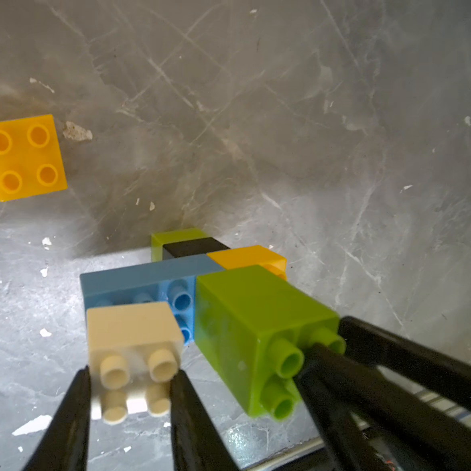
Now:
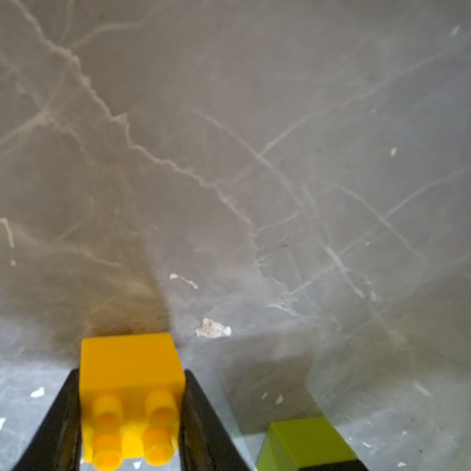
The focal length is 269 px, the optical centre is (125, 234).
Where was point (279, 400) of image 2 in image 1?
[152, 207]
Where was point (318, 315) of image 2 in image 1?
[160, 121]
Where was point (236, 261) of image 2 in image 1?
[79, 68]
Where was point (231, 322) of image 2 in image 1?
[90, 126]
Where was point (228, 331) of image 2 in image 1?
[89, 134]
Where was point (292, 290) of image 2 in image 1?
[132, 97]
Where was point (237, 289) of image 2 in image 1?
[87, 94]
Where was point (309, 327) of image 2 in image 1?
[155, 133]
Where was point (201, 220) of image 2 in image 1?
[42, 30]
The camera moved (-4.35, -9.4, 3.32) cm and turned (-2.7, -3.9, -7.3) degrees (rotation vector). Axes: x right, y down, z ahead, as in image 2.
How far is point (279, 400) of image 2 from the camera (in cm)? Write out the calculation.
In image 1: (152, 207)
Lens distortion: small, but non-square pixels can throw off triangulation
Depth by eye ~ 12.7 cm
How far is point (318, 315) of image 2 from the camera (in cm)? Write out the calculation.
In image 1: (160, 121)
Lens distortion: small, but non-square pixels can throw off triangulation
Depth by eye ~ 11.2 cm
